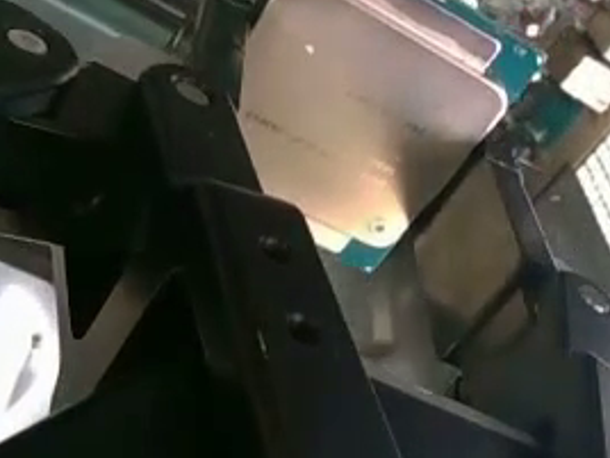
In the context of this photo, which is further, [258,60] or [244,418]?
[258,60]

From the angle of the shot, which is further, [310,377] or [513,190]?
[513,190]

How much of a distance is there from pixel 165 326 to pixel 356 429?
25mm

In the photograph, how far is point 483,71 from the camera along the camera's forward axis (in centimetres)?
13.5

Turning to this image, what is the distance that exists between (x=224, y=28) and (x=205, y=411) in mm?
73

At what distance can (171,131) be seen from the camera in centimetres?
10.1

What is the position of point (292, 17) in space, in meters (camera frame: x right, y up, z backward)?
(-0.002, 0.030, -0.126)

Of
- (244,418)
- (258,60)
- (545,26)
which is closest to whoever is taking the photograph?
(244,418)

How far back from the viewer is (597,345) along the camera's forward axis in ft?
0.353

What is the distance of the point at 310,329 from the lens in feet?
0.266

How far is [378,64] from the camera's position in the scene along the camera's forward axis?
131 millimetres

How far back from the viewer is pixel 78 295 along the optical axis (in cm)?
10.3

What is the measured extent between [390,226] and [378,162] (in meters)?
0.016

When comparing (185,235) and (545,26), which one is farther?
(545,26)

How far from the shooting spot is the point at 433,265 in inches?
5.83

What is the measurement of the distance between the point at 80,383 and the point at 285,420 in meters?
0.034

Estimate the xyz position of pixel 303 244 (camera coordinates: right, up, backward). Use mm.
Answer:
(0, -1, -91)

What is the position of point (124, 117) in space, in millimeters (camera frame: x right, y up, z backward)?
(-22, 14, -109)

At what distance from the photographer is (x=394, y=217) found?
0.153 meters

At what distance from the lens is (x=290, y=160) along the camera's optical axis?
144 millimetres

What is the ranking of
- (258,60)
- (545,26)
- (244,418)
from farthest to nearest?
1. (545,26)
2. (258,60)
3. (244,418)
